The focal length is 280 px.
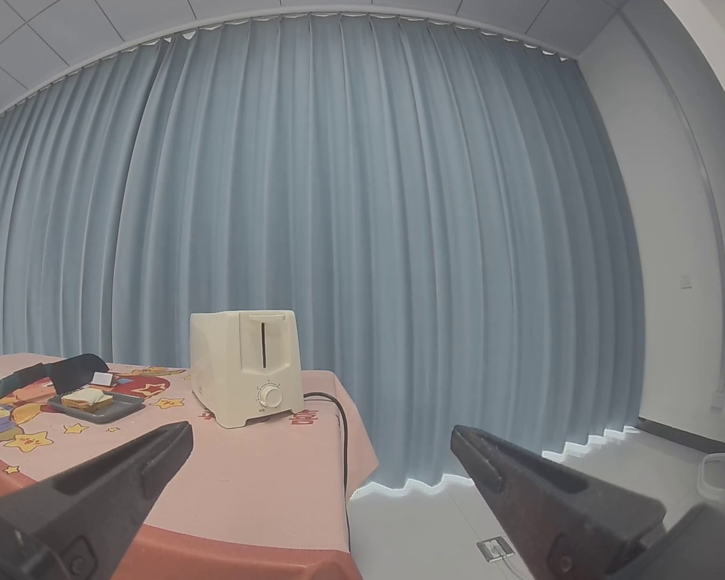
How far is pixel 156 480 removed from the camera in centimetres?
6.3

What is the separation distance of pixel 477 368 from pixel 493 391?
0.165m

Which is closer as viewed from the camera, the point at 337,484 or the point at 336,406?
the point at 337,484

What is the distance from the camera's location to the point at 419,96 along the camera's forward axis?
136.3 centimetres

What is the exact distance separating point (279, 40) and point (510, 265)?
1873 millimetres

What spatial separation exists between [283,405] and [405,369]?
94.8 centimetres

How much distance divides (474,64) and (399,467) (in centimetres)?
236.0

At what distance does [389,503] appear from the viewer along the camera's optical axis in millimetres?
1135

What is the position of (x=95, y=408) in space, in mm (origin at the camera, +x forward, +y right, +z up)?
(287, -401, -184)

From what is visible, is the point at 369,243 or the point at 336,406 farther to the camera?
the point at 369,243

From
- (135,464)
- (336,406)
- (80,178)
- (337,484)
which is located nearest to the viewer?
(135,464)

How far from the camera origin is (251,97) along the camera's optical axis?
50.52 inches

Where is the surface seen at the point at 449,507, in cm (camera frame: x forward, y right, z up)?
(108.0, 43.6, -100.4)

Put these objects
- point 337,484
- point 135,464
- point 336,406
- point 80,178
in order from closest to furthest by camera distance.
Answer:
point 135,464 < point 337,484 < point 336,406 < point 80,178

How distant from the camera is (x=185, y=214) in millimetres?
1162

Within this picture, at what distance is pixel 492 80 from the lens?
1449 millimetres

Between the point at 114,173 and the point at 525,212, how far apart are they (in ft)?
7.460

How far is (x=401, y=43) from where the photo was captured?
1.411 metres

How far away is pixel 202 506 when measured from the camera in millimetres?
166

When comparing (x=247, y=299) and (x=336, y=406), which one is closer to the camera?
(x=336, y=406)

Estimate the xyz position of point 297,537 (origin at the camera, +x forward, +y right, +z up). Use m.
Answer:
(0.152, -0.040, -0.175)

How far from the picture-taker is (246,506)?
177 millimetres

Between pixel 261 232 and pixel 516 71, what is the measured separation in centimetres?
196.6
